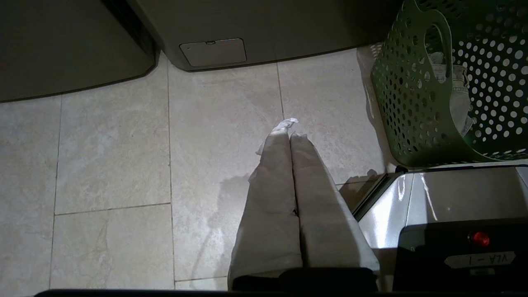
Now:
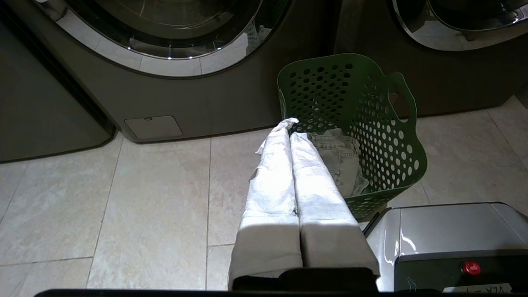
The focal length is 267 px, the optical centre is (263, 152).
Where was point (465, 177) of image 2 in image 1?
out of view
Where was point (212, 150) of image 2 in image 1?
[281, 78]
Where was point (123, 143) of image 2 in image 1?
[169, 71]
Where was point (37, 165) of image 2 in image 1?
[73, 100]
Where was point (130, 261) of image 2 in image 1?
[212, 206]
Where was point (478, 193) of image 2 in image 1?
out of view
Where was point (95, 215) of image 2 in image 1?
[160, 158]
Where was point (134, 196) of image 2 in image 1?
[200, 136]
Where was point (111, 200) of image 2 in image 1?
[174, 141]
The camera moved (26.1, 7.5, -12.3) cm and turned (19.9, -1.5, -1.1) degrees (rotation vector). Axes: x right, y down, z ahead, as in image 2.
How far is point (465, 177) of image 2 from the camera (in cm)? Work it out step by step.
In image 1: out of view, so can't triangulate
Depth by eye ≈ 85.0 cm
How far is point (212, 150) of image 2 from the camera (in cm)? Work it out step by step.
In image 1: (281, 78)
Lens distortion: small
Corrected for the turn = (281, 78) rotated by (-19.9, 1.5, 1.1) degrees = (288, 173)
Parallax in x = 288 - 212 = 76 px
Pixels from centre = 288 - 263 = 25 px
Depth = (focal length · move right - pixels from centre · move ahead) / parallax = (267 · 26.1 - 25 · (-12.3)) / 76 = (6968.7 - (-307.5)) / 76 = 7276.2 / 76 = 95.7 cm
